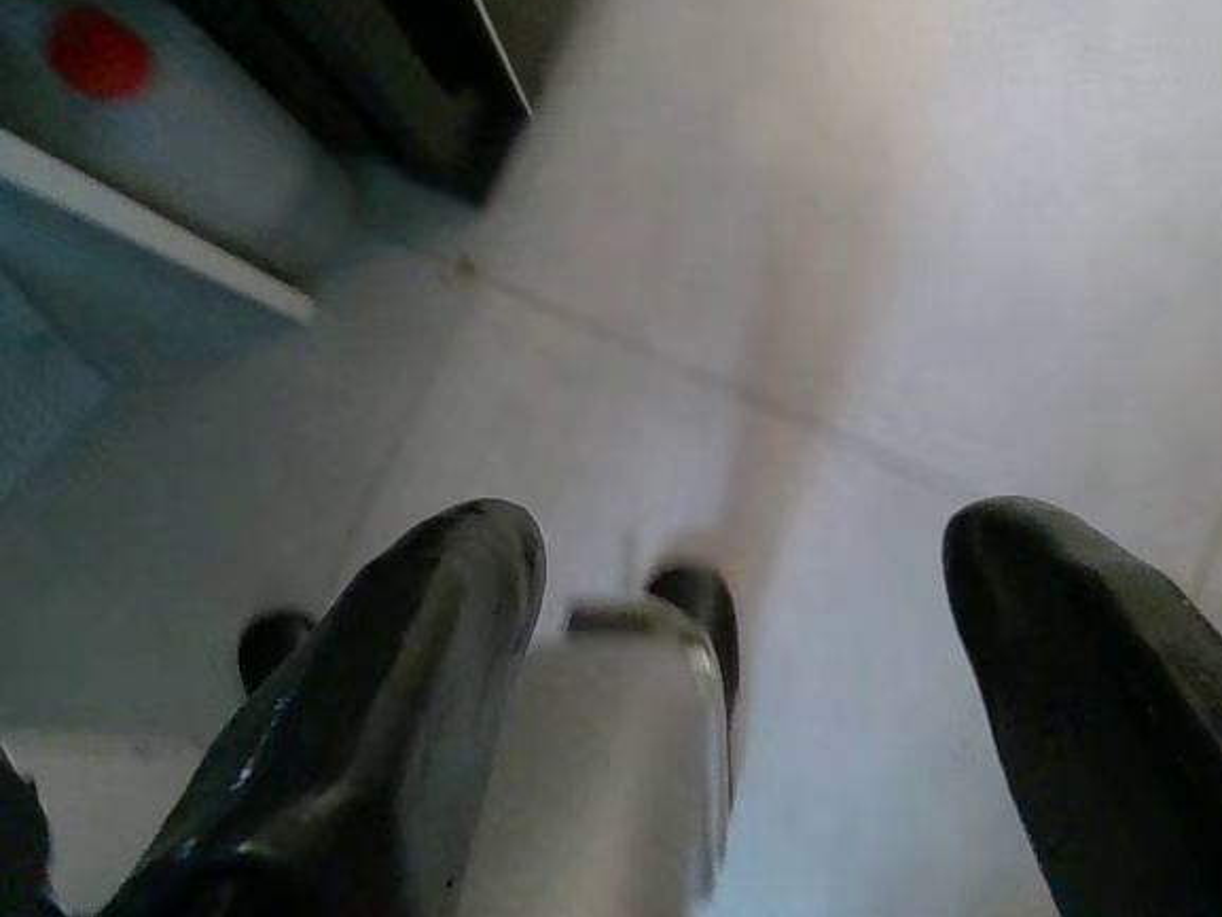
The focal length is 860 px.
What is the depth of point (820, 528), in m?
0.619
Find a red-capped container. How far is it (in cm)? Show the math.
Location: (128, 81)
Edge pixels: (125, 190), (209, 38)
Apparent span = sqrt((209 - 125)**2 + (190 - 38)**2) = 174 px
Physical span ~ 9.7 cm
Distance = focal length * physical span / apparent span = 860 * 9.7 / 174 = 47.9 cm
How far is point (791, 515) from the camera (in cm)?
62.0
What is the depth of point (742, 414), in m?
0.632
